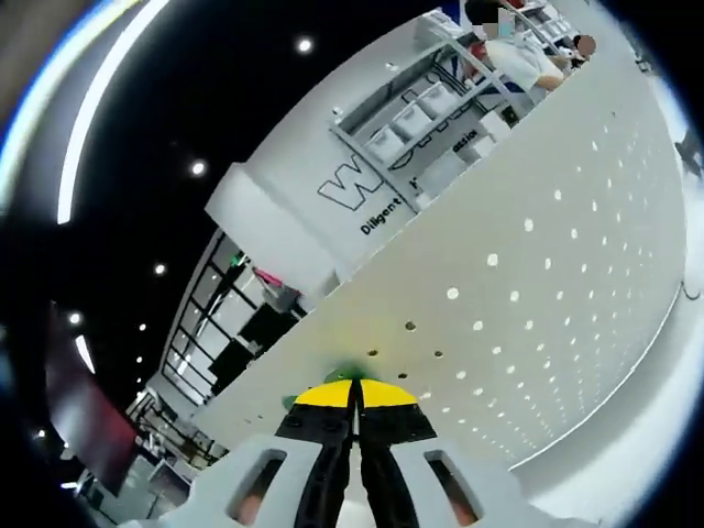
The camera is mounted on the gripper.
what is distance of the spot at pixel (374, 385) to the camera I'd say 10.6 cm.
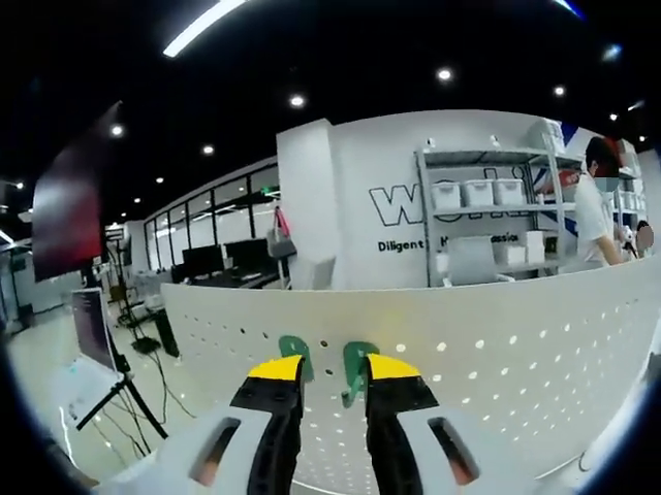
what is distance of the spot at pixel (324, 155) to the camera I'd say 234.3 cm.
